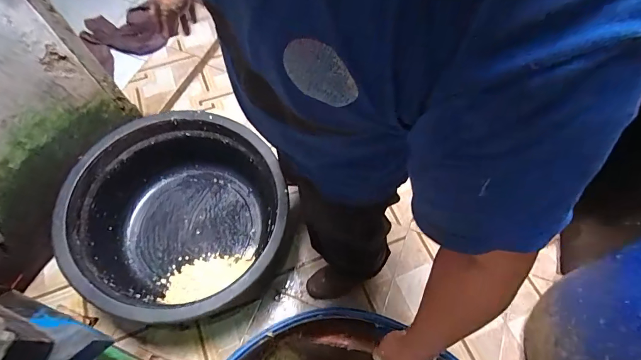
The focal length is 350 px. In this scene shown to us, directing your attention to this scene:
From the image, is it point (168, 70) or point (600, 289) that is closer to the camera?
point (600, 289)

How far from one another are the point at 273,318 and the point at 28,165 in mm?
905

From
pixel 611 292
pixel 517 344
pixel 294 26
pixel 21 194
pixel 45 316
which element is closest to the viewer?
pixel 294 26

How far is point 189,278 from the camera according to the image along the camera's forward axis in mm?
1226

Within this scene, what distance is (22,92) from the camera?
3.209ft

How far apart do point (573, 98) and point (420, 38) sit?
0.259 ft

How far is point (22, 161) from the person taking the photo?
1043 mm

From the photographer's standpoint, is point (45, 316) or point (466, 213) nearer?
point (466, 213)

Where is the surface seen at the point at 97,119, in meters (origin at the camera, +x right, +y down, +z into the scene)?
(-0.771, -0.208, 1.227)

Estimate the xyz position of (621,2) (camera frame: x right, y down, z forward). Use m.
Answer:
(0.122, -0.072, 0.143)

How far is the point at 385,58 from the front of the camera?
0.656ft

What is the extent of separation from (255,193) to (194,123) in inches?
13.54

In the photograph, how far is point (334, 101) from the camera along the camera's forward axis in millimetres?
256

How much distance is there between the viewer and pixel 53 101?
3.516ft

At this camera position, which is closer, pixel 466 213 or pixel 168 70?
pixel 466 213

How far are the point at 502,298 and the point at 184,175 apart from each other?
128.3cm

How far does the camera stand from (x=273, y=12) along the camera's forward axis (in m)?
0.224

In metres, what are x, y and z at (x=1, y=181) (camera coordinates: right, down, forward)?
(-0.907, 0.004, 1.007)

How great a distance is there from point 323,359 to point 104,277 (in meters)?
0.690

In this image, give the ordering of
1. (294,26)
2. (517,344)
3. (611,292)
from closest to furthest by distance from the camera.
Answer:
1. (294,26)
2. (611,292)
3. (517,344)

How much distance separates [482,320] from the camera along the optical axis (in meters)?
0.381

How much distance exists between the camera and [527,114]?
0.180m

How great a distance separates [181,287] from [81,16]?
1743mm
